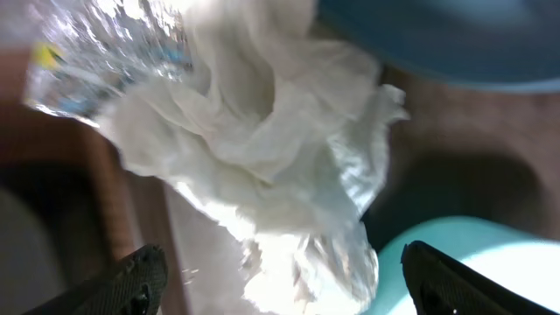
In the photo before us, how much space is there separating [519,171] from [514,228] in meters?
0.035

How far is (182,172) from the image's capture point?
9.7 centimetres

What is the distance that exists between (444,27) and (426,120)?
0.042 metres

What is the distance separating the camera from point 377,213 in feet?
0.493

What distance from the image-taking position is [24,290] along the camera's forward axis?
4.13 inches

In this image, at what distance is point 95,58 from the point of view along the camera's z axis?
10.0 centimetres

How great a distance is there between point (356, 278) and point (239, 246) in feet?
0.212

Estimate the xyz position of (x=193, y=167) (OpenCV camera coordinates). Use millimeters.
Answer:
(-30, 3, 97)

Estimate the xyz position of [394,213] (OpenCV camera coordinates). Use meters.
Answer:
(0.060, 0.030, 0.151)

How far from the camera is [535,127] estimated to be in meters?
0.142

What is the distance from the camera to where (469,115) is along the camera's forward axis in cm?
13.9

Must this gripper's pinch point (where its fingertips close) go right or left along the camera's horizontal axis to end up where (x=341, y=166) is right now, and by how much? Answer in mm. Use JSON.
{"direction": "right", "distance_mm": 24}

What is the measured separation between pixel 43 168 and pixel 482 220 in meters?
0.219

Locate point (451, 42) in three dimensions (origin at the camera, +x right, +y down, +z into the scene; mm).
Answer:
(66, -45, 109)

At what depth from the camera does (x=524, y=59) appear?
0.324ft

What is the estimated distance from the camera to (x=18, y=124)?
129 mm

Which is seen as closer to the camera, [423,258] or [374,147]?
[423,258]

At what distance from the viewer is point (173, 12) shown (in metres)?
0.094

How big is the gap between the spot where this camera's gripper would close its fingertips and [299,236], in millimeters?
14

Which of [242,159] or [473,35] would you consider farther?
[473,35]

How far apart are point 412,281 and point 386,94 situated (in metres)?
0.068

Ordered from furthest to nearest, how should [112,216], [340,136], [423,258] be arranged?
[112,216] → [340,136] → [423,258]

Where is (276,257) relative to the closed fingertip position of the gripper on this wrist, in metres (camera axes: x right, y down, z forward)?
(-0.001, 0.006, 0.019)

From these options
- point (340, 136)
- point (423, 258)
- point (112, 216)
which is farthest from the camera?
point (112, 216)

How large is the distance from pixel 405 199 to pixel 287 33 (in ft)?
0.354

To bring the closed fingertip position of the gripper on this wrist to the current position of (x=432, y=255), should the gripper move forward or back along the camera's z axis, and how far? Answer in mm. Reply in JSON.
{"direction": "back", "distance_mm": 17}

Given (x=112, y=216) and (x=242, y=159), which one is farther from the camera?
(x=112, y=216)
